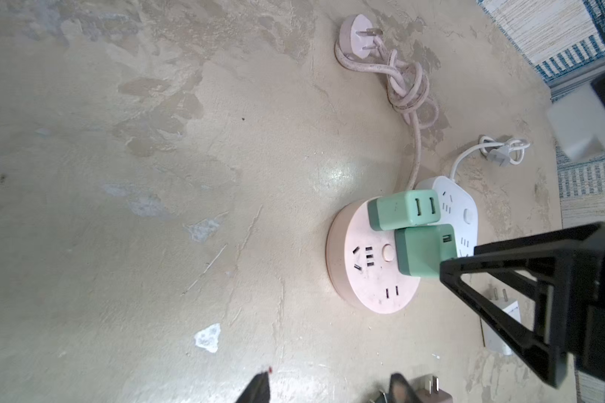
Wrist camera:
[request] Is nudging the green plug near <424, 244> to the left in the camera frame the way to close the gap between it and the gripper?
[reply] Yes
[request] Pulling the green plug near <424, 244> to centre it in the picture: is the trailing edge its left or right side?
[reply] Right
